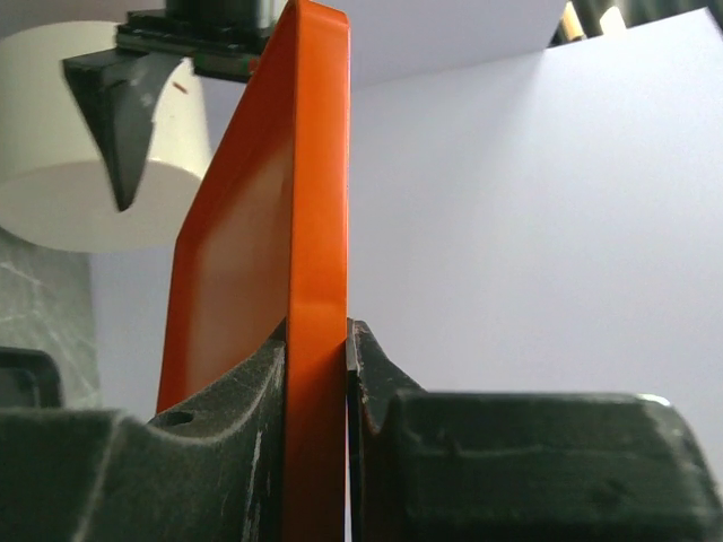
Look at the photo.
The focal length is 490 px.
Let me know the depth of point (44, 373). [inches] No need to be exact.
~22 inches
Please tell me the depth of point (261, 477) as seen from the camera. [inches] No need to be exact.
~3 inches
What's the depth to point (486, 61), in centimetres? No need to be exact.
~94 centimetres
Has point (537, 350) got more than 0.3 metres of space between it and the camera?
yep
